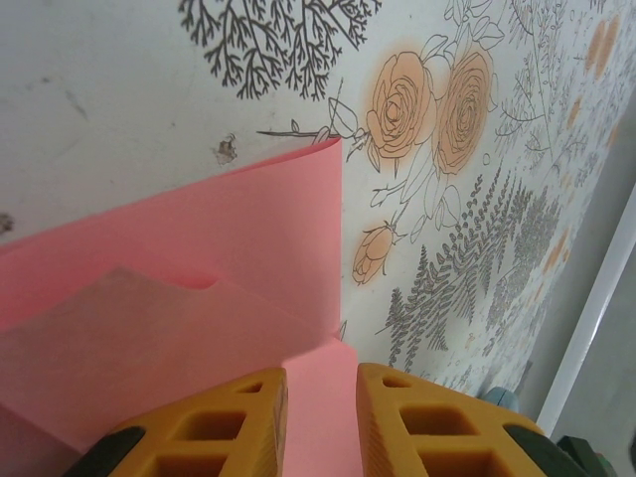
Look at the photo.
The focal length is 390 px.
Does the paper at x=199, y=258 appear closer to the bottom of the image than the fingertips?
no
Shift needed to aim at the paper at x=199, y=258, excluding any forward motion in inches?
0.8 left; 1.6 up
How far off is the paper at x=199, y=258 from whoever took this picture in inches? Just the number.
2.6
